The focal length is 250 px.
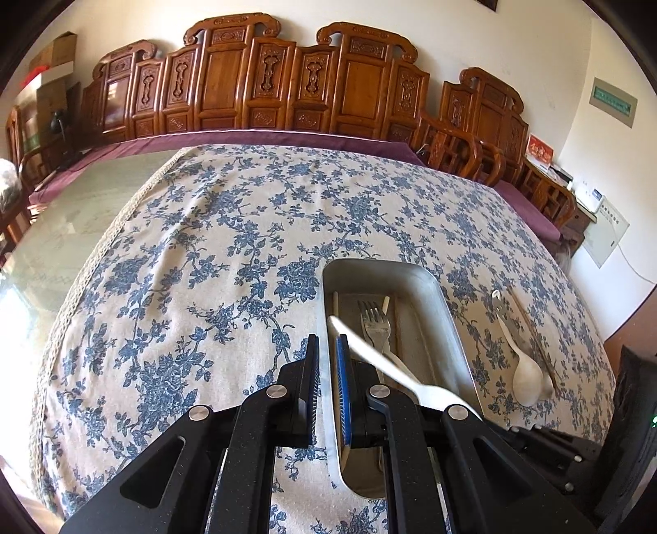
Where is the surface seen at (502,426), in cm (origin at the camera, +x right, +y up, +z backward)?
(19.2, -16.1, -19.3)

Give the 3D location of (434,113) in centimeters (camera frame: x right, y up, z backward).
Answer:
(60.1, 93.9, -110.6)

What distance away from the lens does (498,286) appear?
1.131 ft

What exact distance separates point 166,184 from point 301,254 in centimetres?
33.6

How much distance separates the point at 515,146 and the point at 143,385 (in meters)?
1.95

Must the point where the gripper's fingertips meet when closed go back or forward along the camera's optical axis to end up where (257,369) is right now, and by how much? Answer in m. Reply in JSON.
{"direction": "forward", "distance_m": 0.081}

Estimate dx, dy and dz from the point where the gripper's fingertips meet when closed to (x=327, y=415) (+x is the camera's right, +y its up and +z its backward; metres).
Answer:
(0.000, -0.076, -0.055)

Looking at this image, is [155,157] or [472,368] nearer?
[472,368]

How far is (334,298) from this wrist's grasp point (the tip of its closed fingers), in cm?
14.3

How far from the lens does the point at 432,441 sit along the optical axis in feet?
0.21

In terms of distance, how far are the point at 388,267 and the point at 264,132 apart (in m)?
1.08

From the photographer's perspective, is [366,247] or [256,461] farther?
[366,247]

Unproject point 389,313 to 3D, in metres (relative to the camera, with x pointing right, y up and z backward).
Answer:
(0.069, -0.037, -0.275)

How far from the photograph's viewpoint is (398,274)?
0.27 metres

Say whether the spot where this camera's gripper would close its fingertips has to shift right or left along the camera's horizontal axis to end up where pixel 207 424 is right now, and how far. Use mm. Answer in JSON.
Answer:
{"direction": "left", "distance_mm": 37}

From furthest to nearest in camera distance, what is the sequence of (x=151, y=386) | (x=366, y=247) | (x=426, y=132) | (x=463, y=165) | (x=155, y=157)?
(x=426, y=132) > (x=463, y=165) > (x=155, y=157) > (x=366, y=247) > (x=151, y=386)

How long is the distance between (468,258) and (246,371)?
14.84 inches

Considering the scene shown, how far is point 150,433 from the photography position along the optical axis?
0.14 m

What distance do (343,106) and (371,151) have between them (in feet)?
1.07

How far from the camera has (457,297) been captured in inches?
12.39

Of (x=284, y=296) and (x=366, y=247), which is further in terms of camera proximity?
(x=366, y=247)

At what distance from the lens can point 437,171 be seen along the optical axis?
65.6cm

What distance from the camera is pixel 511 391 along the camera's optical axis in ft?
0.73

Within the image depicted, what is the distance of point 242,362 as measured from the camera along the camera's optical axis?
21.4 centimetres

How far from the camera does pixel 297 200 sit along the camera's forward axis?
40.6cm

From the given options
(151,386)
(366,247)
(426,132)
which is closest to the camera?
(151,386)

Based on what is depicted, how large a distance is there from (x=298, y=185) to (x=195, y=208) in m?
0.19
